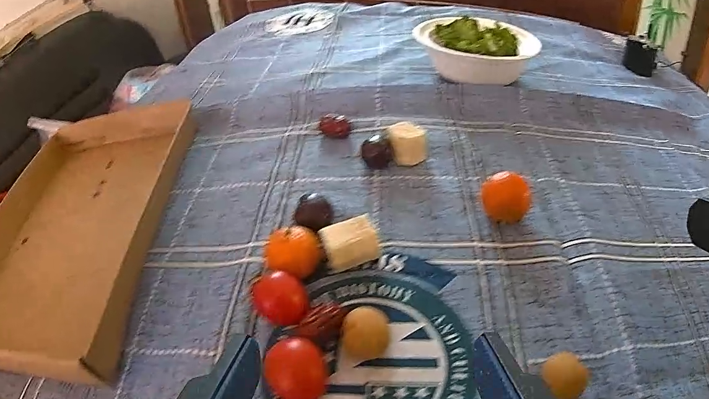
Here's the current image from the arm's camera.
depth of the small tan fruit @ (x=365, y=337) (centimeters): 19.4
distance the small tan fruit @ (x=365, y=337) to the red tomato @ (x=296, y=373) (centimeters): 4.1
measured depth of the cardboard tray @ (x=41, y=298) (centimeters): 22.8
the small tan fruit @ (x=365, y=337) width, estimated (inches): 1.0
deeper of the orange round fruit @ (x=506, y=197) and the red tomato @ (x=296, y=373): orange round fruit
